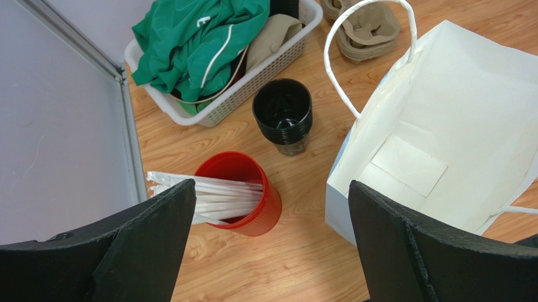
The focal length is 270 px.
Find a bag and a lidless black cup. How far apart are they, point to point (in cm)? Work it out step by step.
Bag: pixel (439, 147), depth ≈ 44.8 cm
Lidless black cup: pixel (283, 100), depth ≈ 45.7 cm
Difference in the image plane ≈ 27.1 cm
Depth difference = 45.7 - 44.8 = 0.9 cm
Distance = sqrt(difference in the image plane^2 + depth difference^2) = sqrt(27.1^2 + 0.9^2) = 27.1 cm
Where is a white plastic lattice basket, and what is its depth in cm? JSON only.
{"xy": [232, 97], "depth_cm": 52.0}
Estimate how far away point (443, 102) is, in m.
0.355
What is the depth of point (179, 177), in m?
0.352
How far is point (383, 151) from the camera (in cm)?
49.9
